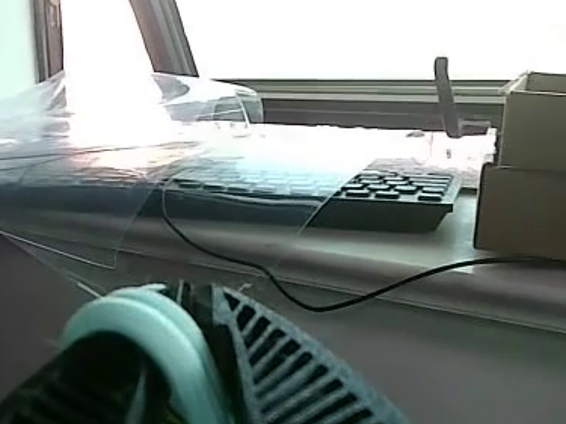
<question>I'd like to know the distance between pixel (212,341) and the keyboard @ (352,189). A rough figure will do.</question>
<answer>Roughly 38 cm</answer>
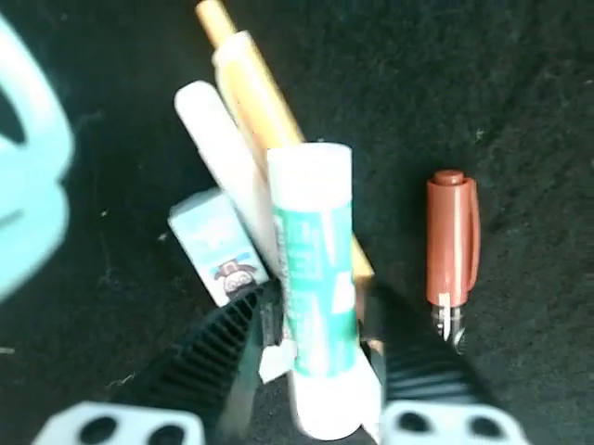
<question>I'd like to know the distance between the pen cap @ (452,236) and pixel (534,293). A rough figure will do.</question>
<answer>Roughly 5 cm</answer>
